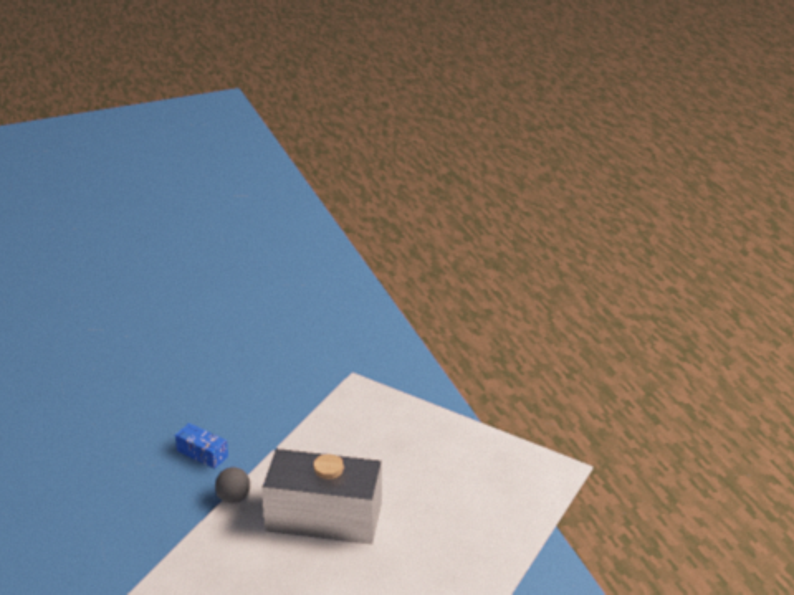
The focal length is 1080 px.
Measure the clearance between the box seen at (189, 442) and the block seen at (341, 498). 80 mm
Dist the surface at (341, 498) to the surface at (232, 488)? 127 mm
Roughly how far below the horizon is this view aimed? 35 degrees
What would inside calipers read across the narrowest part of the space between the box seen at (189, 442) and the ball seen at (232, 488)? 32 mm
